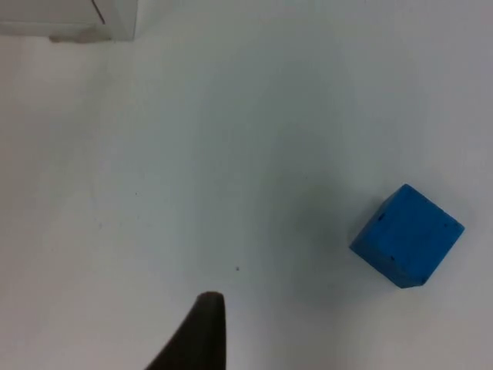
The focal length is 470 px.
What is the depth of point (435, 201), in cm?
36.6
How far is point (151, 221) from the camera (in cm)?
36.6
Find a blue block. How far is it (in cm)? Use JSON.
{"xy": [407, 235], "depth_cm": 30.8}
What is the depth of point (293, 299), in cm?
35.0
